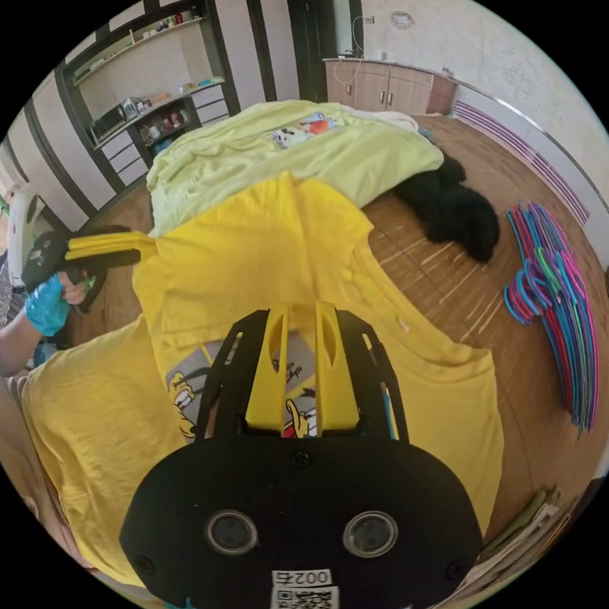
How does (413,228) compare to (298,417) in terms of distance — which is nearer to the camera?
(298,417)

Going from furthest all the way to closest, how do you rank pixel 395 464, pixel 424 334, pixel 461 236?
pixel 461 236
pixel 424 334
pixel 395 464

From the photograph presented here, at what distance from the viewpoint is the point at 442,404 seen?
0.614 feet

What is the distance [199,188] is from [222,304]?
10.73 inches

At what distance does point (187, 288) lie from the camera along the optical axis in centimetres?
23.7

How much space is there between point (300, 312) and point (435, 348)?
18.5cm

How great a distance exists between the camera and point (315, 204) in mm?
272

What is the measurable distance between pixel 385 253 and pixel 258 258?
197 millimetres

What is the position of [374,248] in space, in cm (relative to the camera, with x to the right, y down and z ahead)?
(11.4, -9.0, 29.8)

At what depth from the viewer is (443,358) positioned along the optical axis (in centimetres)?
21.4

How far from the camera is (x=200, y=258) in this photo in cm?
25.0

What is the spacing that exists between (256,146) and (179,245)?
0.36 meters

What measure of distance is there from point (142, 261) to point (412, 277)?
43.0cm

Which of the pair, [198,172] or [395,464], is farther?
[198,172]

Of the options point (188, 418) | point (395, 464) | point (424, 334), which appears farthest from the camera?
point (424, 334)

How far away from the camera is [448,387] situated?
0.20m

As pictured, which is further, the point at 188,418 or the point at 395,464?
the point at 188,418

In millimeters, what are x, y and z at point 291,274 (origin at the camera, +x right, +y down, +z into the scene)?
(-17, -39, 249)

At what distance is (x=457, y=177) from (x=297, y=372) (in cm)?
55.7

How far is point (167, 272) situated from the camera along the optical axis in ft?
0.80

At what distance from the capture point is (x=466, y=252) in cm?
29.1

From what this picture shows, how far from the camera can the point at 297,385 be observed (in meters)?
0.21

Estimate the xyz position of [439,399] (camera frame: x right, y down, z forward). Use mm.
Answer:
(168, 116, 191)
